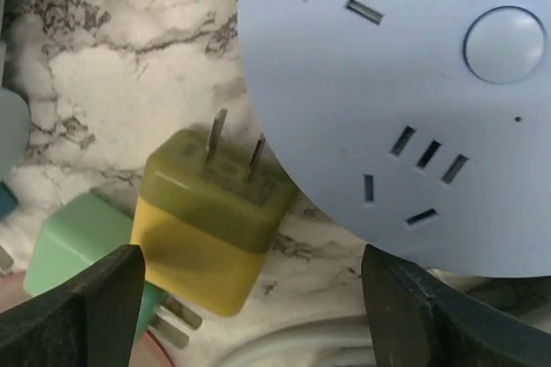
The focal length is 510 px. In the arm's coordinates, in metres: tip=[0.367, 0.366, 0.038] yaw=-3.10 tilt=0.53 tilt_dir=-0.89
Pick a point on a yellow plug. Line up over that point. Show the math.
Yellow plug: at (216, 197)
Spot straight below the gripper: (254, 255)
Error right in the picture ~ -0.008 m
Error up in the picture ~ 0.020 m
Picture right, in the arm's axes = (cos(yaw), sin(yaw)) = (cos(-3.10), sin(-3.10)) = (-0.999, -0.042)
Picture up, in the arm's axes = (-sin(yaw), cos(yaw)) = (0.042, -0.999)
Move = error right * picture right + error up * picture up = -0.008 * (-0.999, -0.042) + 0.020 * (0.042, -0.999) = (0.009, -0.020) m
Target = tip + move = (0.367, 0.366) + (0.009, -0.020) = (0.376, 0.346) m
Distance to move = sqrt(0.009**2 + (-0.020)**2) = 0.022 m
Lined up already (within 0.02 m)? 0.022 >= 0.02, so no
